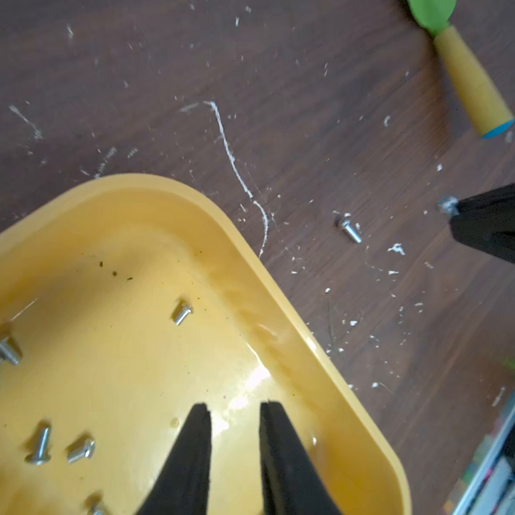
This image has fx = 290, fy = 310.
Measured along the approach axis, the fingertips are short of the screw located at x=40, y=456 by 3.0 centimeters.
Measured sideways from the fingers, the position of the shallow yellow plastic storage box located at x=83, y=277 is 8.6 centimeters to the left.
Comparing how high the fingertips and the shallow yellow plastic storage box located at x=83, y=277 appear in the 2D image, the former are lower.
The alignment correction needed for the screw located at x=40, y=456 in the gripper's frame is 10.2 centimeters to the left and 7.2 centimeters down.
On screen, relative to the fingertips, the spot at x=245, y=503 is lower.
